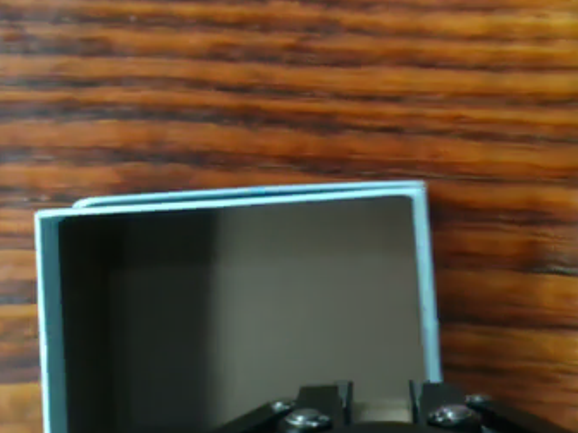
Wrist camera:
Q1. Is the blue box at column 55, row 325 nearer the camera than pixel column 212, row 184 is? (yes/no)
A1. yes

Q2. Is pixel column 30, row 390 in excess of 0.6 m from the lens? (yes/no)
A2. no

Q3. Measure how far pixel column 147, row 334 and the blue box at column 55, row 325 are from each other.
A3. 0.066 m

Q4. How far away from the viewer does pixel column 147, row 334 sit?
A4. 0.376 m

